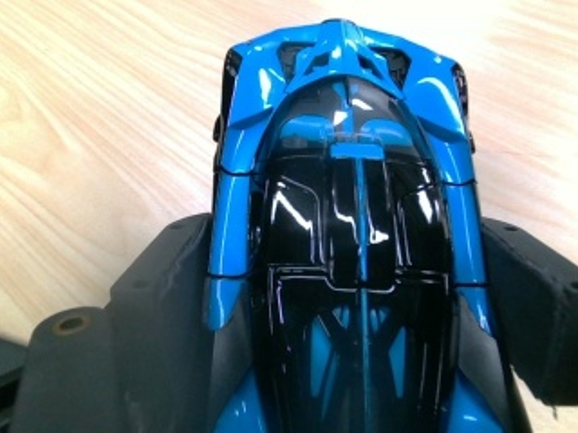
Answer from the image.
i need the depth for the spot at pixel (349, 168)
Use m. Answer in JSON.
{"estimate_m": 0.077}
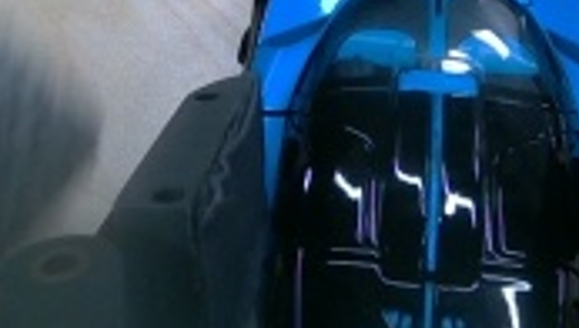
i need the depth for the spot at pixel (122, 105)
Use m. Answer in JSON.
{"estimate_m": 0.151}
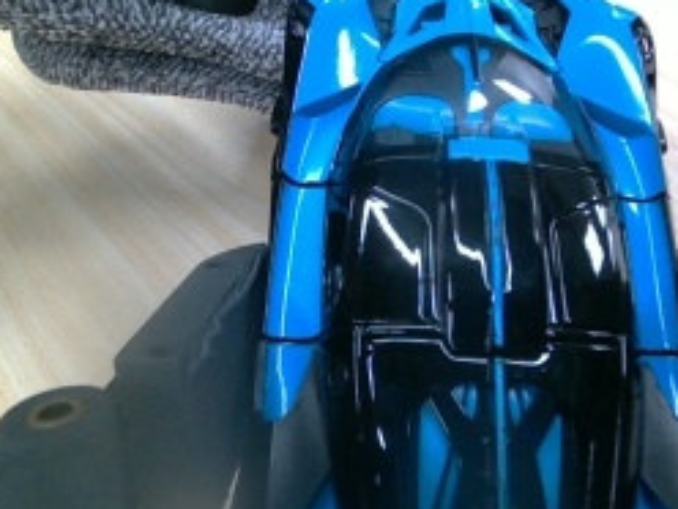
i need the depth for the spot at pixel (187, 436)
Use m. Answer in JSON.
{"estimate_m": 0.066}
